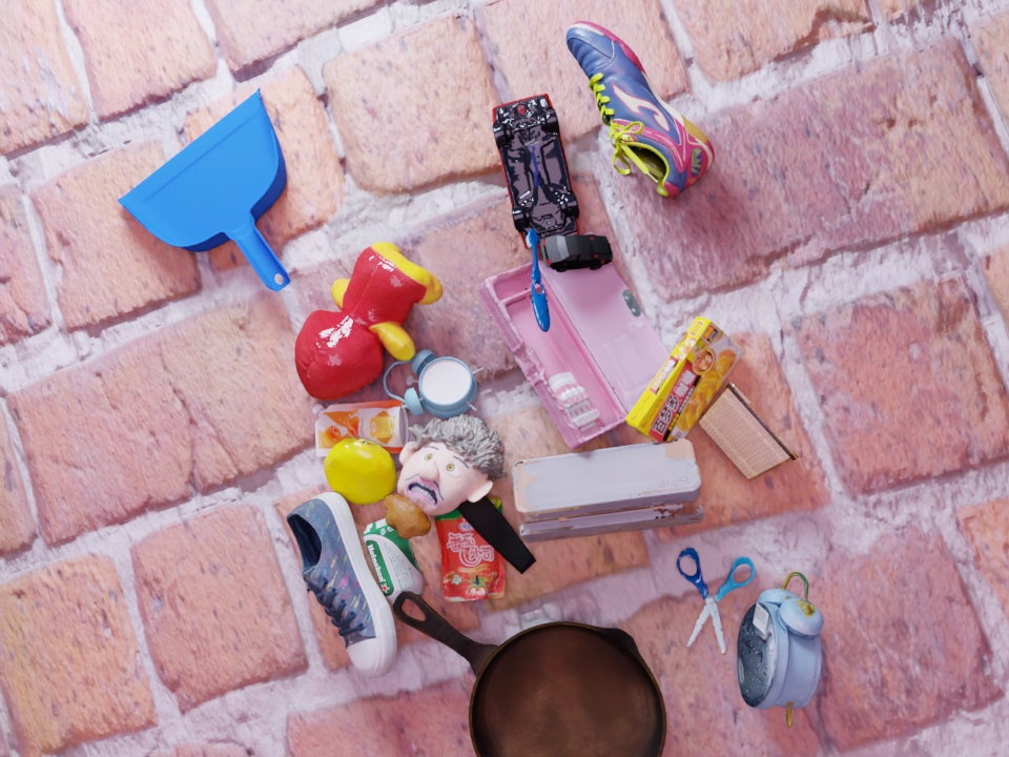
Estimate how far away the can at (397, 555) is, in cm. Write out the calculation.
Opposite edges: (377, 519), (405, 591)
True span across the view ≈ 9.5 cm
Span in the image = √((405 - 377)² + (591 - 519)²) = 77 px
Focal length ≈ 960 px
Depth = focal length × true span / span in the image = 960 × 9.5 / 77 = 118.4 cm
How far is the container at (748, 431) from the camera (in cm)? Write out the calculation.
Opposite edges: (727, 384), (791, 460)
True span across the view ≈ 11.7 cm
Span in the image = √((791 - 727)² + (460 - 384)²) = 99 px
Depth = focal length × true span / span in the image = 960 × 11.7 / 99 = 113.5 cm
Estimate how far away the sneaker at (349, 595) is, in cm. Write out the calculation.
Opposite edges: (309, 500), (381, 675)
True span across the view ≈ 23.2 cm
Span in the image = √((381 - 309)² + (675 - 500)²) = 189 px
Depth = focal length × true span / span in the image = 960 × 23.2 / 189 = 117.8 cm
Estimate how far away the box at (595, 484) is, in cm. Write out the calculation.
Opposite edges: (514, 500), (701, 478)
True span across the view ≈ 22.3 cm
Span in the image = √((701 - 514)² + (500 - 478)²) = 188 px
Depth = focal length × true span / span in the image = 960 × 22.3 / 188 = 113.9 cm
